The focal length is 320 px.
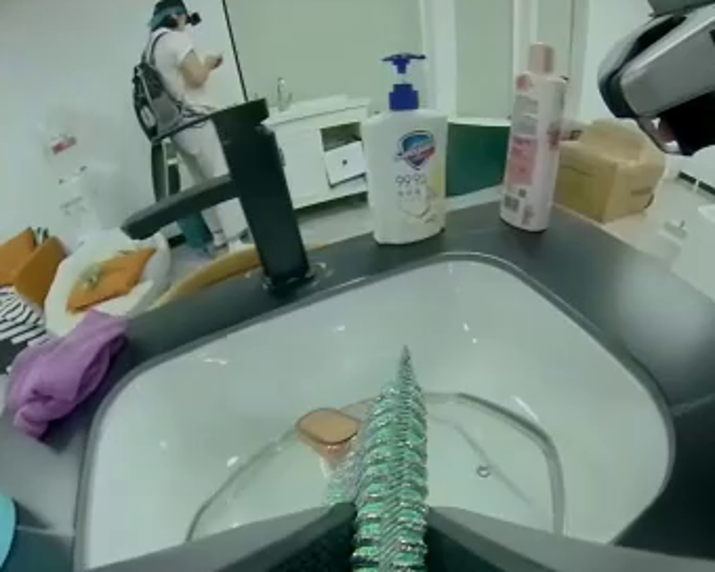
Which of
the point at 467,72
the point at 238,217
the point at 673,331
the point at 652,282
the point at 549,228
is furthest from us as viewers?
the point at 467,72

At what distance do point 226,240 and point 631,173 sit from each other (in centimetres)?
288.6

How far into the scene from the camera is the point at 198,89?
1.636m

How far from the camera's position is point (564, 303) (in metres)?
0.271

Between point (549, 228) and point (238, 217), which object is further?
point (238, 217)

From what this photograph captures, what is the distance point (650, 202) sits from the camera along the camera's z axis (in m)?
2.209

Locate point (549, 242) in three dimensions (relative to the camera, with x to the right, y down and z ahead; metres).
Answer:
(0.235, -0.061, 0.360)

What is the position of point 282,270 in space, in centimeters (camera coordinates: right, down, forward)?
(-7.9, -1.8, 33.9)

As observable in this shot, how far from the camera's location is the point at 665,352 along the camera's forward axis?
0.663 feet

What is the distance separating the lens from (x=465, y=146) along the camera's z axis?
234.8 cm

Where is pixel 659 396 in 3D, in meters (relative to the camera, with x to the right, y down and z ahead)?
(0.231, 0.074, 0.174)

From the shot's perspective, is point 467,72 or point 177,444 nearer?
point 177,444

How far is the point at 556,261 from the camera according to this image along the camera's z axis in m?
0.327

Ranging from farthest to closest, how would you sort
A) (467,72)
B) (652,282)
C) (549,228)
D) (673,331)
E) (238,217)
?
(467,72)
(238,217)
(549,228)
(652,282)
(673,331)

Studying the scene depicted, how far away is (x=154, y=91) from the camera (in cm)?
151.4

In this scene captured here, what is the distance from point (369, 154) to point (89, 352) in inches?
13.71

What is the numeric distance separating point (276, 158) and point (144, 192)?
2562 mm

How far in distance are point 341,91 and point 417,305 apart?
9.199ft

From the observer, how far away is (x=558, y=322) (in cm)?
27.0

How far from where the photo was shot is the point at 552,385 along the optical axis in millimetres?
230

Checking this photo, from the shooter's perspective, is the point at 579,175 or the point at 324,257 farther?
the point at 579,175

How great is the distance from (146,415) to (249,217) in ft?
0.691

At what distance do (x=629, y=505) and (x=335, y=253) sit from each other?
0.373m
